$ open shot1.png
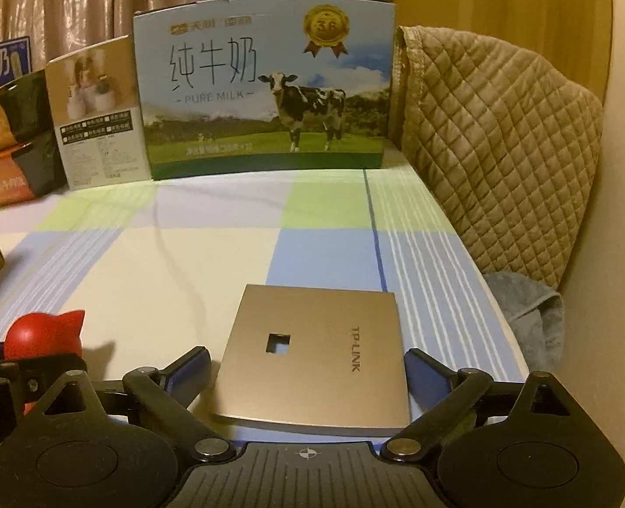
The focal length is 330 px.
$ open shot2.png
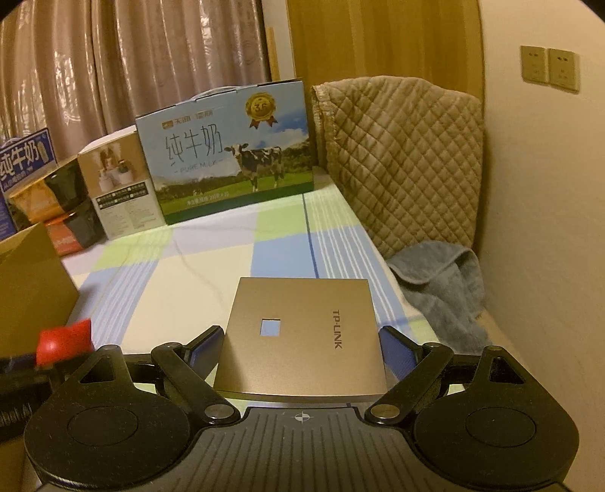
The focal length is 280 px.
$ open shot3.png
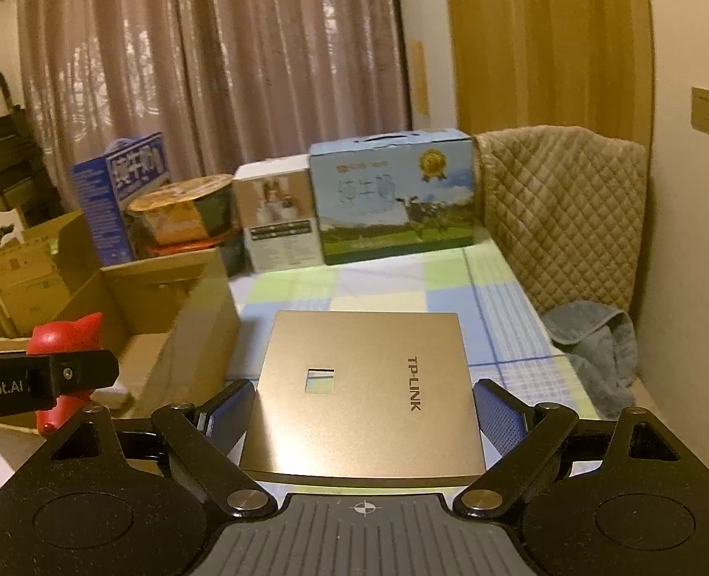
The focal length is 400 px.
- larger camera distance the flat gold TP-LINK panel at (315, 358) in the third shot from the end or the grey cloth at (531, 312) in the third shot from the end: The grey cloth.
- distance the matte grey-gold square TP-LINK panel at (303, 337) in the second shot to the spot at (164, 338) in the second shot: 19.1 centimeters.
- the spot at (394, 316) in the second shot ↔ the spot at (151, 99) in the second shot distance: 149.6 centimeters.
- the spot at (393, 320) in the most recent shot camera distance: 16.7 centimeters.
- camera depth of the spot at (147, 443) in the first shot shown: 5.1 centimeters.
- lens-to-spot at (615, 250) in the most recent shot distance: 77.2 centimeters.
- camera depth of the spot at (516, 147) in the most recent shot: 71.2 centimeters.
